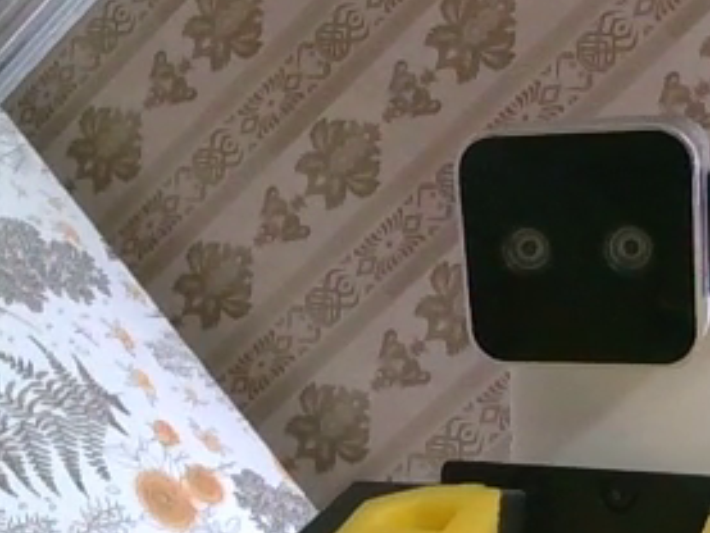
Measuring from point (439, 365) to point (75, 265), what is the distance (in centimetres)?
25.4

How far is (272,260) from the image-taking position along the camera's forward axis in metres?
0.77

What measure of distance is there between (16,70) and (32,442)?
1.320ft

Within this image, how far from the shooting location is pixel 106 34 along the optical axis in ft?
2.70

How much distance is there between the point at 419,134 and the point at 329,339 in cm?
16.4

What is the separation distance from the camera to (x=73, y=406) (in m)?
0.58

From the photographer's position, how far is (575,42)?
26.94 inches

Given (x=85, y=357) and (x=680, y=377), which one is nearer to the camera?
(x=680, y=377)

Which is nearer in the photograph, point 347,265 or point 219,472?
point 219,472

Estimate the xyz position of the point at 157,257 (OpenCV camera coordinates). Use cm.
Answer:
(-14.9, -0.6, 80.4)

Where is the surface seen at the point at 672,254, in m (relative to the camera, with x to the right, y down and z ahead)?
(0.053, -0.002, 0.161)

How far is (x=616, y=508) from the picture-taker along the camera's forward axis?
16.3 centimetres

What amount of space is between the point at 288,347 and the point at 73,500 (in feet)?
0.87

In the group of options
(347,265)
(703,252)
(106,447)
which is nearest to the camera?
(703,252)

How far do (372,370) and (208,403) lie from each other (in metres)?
0.12

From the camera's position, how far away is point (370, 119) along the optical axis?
2.427 ft

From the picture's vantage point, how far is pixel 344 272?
746 mm

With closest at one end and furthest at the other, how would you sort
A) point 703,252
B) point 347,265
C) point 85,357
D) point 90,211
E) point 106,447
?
1. point 703,252
2. point 106,447
3. point 85,357
4. point 347,265
5. point 90,211

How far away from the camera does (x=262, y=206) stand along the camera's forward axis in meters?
0.77

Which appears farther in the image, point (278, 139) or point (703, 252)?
point (278, 139)

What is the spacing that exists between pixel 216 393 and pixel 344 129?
211 millimetres

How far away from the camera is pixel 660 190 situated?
6.32 inches

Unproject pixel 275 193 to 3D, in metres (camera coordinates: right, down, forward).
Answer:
(-0.057, -0.054, 0.767)
